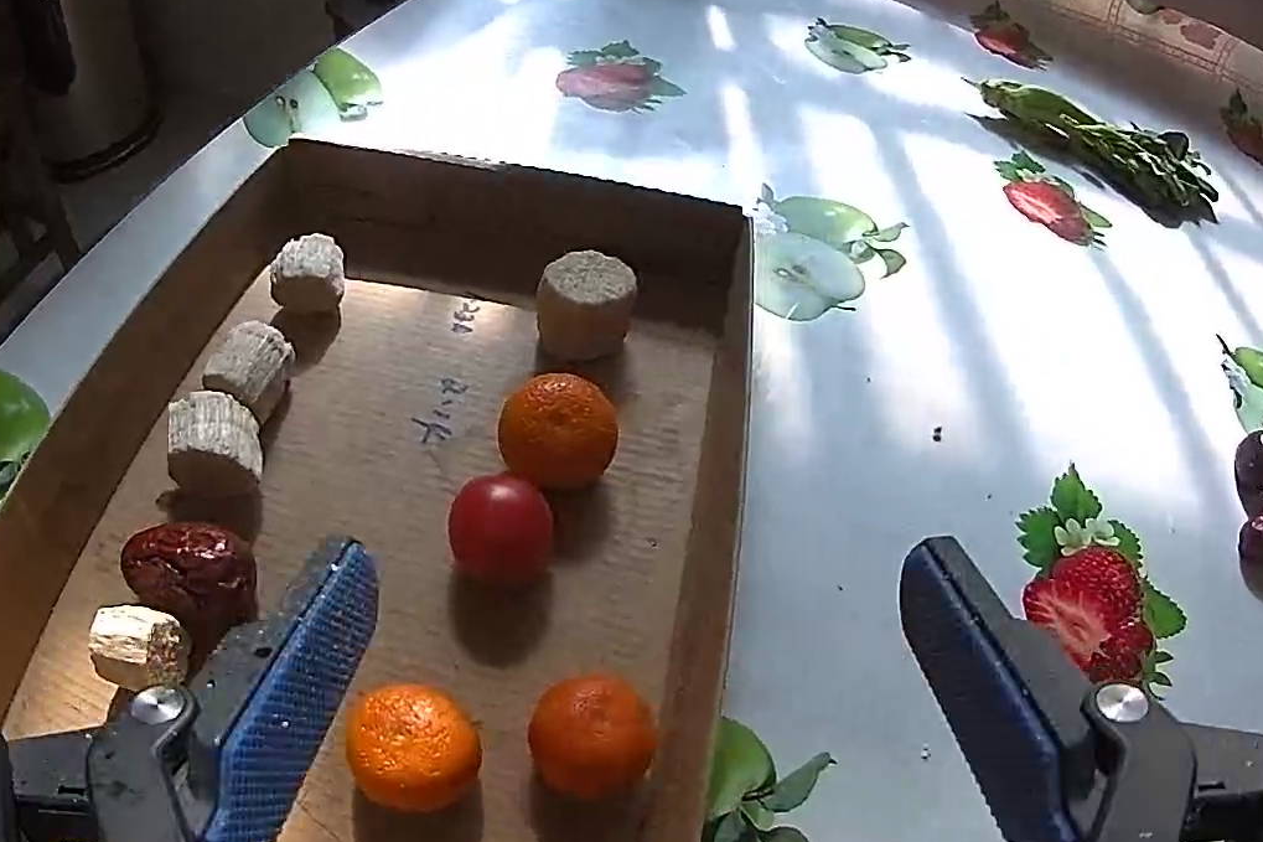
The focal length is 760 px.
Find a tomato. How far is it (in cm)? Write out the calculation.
Location: (502, 520)
Endpoints: (500, 474), (500, 582)
Size in the image = 582 − 474 = 108 px
Physical size ≈ 3.0 cm
Distance = focal length × physical size ÷ size in the image = 760 × 3.0 ÷ 108 = 21.1 cm
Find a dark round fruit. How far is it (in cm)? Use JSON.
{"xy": [1259, 453], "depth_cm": 24.9}
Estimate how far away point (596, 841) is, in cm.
16.2
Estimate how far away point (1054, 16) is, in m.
0.573
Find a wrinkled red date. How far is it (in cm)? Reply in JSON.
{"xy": [192, 571], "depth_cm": 17.4}
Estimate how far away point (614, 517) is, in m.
0.231
